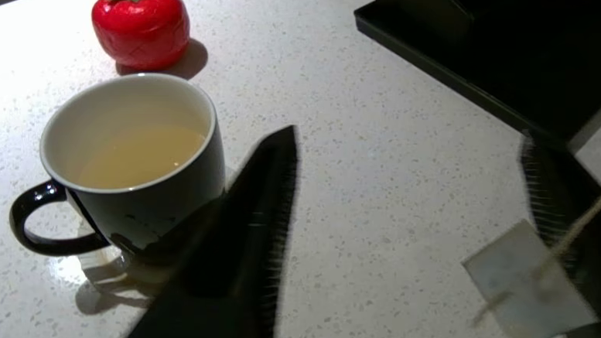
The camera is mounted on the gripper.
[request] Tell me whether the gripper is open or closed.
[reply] The gripper is open.
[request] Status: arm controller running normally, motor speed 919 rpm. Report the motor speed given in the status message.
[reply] The motor speed is 919 rpm.
[request] Need to know the nearer one: the black tray @ (x=545, y=54) or the cup @ (x=131, y=167).
[reply] The cup.
[request] The black tray @ (x=545, y=54) to the cup @ (x=131, y=167), how far? Report lengths in centimeters.
[reply] 39.3 cm.
[request] which is deeper point (x=449, y=87) or point (x=31, y=223)
[reply] Point (x=449, y=87).
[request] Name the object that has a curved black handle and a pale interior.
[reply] It is a cup with some liquid in it.
[request] Need to know the nearer one: the white counter @ (x=374, y=117) or point (x=140, y=181).
[reply] Point (x=140, y=181).
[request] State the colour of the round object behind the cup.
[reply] The round object behind the cup is red.
